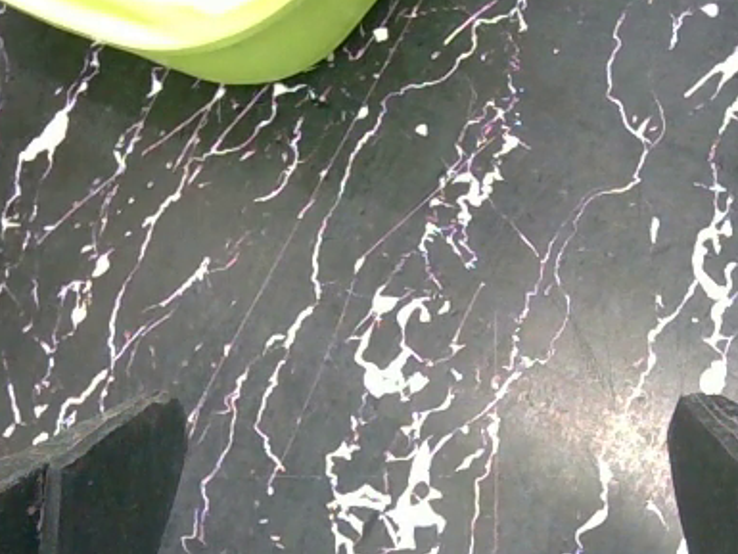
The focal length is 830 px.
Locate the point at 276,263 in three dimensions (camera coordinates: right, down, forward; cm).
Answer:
(-3.6, -0.5, 34.5)

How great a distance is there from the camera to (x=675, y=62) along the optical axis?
0.32 metres

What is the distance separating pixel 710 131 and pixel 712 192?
2.5 centimetres

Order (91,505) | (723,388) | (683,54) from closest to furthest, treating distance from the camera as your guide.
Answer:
(91,505) < (723,388) < (683,54)

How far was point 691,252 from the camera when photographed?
30.2 centimetres

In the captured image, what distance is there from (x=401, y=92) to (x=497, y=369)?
12.3 centimetres

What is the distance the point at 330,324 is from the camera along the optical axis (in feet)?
1.09

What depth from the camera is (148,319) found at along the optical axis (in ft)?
1.16

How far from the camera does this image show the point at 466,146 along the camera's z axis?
337mm

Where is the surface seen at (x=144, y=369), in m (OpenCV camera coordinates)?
(-0.089, 0.038, 0.349)

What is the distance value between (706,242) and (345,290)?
141 millimetres

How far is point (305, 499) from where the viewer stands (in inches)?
12.49

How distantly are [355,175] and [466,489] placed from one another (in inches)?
5.28

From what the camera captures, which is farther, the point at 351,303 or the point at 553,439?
the point at 351,303

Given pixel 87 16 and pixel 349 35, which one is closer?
pixel 87 16

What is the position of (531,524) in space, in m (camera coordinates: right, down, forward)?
(0.059, 0.090, 0.293)

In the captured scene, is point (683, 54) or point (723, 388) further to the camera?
point (683, 54)

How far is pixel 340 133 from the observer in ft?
1.16

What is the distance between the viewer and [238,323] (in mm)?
343

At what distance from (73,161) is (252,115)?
0.271 feet

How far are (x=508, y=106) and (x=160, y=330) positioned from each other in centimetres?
16.9

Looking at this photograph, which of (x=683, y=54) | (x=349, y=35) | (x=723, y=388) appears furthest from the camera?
(x=349, y=35)

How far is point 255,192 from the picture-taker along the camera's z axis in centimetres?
35.6
